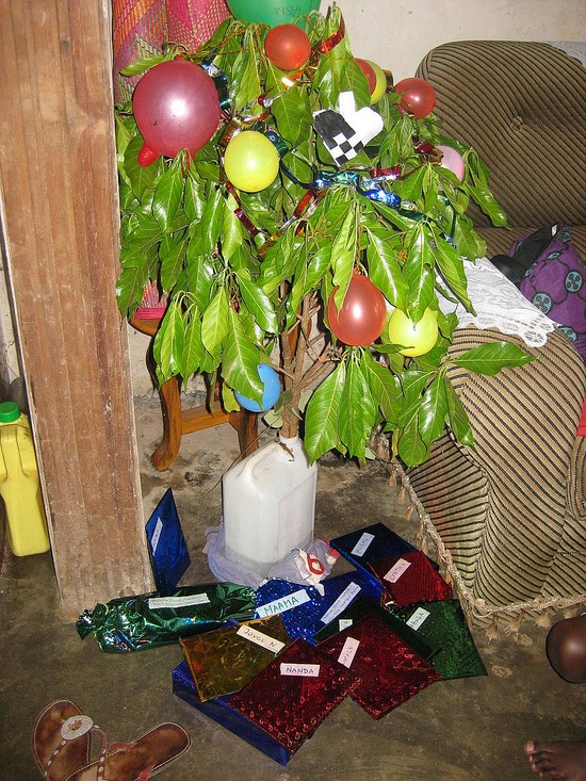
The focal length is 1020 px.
how long the shiny gift wrap package at (165, 615) is? In m, please. No need to be exact.
Answer:
0.4
how long the white plastic jug at (269, 505) is? In m, please. No need to be exact.
Answer:
0.3
To pick up the white plastic jug at (269, 505), how wide is it across? In m, please. No need to be exact.
Answer:
0.2
I'm curious how wide the red foil wrapped gift at (295, 694) is. In m, please. No need to be exact.
Answer:
0.2
Depth reading at the blue foil wrapped gift at (372, 549)? In m, please. No need to be exact.
Answer:
2.4
0.54 m: is the blue foil wrapped gift at (372, 549) wider than that? (yes/no)
Answer:
no
